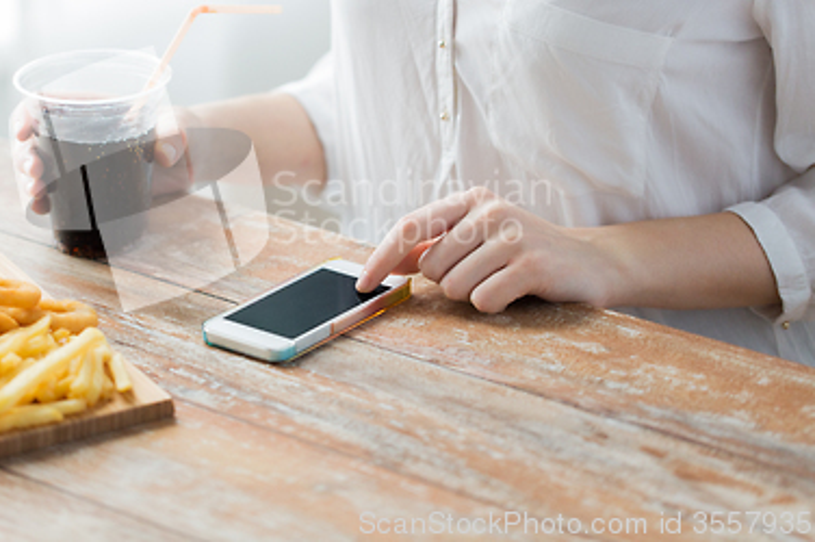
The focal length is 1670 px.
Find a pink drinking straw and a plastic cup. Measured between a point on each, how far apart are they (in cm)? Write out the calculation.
Pink drinking straw: pixel (183, 35), depth ≈ 98.3 cm
Plastic cup: pixel (96, 144), depth ≈ 97.0 cm
Difference across the image ≈ 8.1 cm
Depth difference = 98.3 − 97.0 = 1.3 cm
Straight-line distance = √(difference across the image² + depth difference²) = √(8.1² + 1.3²) = 8.2 cm
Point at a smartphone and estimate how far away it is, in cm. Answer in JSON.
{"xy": [304, 313], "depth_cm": 92.1}
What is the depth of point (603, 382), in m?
0.870
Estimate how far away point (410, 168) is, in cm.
119.3
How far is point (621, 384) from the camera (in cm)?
86.9
